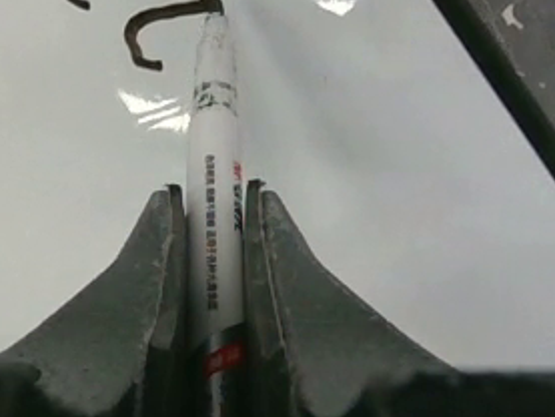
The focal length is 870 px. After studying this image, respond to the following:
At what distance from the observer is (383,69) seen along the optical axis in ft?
0.61

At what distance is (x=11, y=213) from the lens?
24.2cm

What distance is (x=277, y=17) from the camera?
0.624 feet

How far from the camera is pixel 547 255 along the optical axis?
0.634ft

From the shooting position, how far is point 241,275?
10.2cm

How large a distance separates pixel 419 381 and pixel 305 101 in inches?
6.42

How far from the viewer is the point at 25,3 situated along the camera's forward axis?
0.689 feet

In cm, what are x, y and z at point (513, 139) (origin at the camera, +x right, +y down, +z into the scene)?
(5.0, -1.5, 18.5)

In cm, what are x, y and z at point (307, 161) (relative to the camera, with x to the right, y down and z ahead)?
(0.7, -1.1, 20.3)

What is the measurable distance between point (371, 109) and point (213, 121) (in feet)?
0.16

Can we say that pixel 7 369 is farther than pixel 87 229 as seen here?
No

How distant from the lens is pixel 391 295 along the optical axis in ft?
0.69

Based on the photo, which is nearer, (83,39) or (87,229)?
(83,39)

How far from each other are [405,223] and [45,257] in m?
0.10

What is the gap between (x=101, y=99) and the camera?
8.47 inches

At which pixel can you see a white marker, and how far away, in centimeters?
(211, 99), 16.1 centimeters
